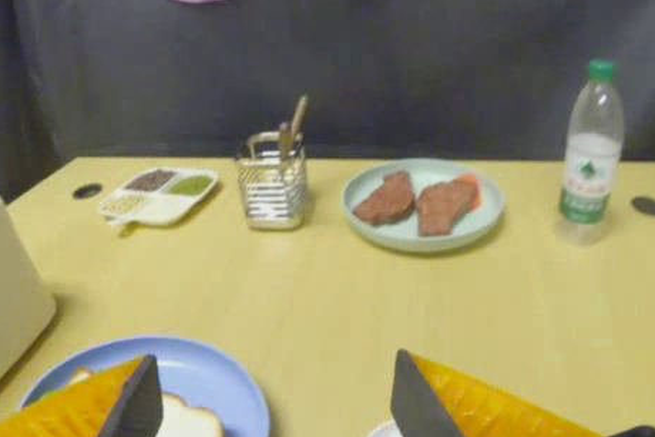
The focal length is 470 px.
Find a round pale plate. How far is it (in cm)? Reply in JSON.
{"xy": [393, 237], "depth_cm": 51.0}
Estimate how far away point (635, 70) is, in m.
0.582
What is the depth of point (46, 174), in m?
0.976
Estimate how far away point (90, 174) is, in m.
0.854
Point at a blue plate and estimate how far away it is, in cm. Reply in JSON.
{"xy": [204, 376], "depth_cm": 35.4}
